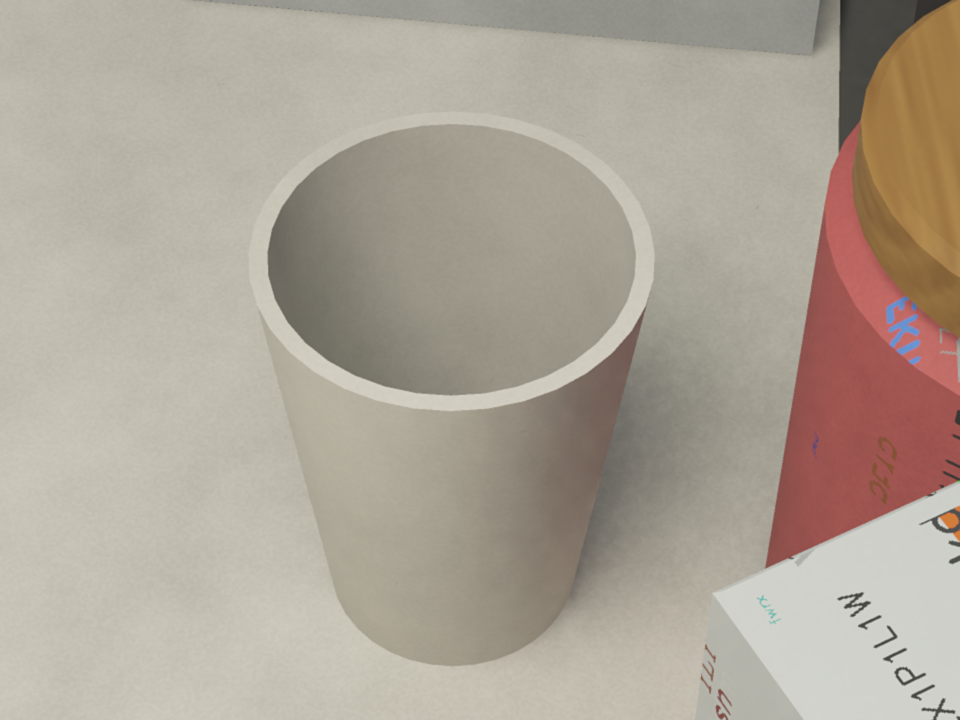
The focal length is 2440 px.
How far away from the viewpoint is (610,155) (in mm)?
530

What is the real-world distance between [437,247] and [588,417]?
55mm

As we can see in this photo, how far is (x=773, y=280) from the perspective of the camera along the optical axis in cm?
50.6

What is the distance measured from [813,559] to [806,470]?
112mm

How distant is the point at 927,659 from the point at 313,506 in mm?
174

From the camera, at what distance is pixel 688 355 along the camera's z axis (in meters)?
0.493

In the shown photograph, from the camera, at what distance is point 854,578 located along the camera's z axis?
280mm

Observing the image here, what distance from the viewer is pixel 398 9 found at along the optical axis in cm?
55.4

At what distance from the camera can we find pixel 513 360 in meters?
0.446

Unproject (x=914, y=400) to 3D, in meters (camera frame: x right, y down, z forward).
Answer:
(0.063, 0.006, 0.352)

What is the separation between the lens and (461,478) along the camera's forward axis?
390 mm

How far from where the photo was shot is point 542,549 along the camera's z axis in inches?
16.49

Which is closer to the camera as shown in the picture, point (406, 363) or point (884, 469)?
point (884, 469)

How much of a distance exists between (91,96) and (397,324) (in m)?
0.133

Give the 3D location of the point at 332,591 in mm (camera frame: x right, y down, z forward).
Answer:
(-27, 43, 455)

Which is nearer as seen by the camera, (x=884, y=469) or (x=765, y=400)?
(x=884, y=469)

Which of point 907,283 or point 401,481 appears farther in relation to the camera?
point 401,481
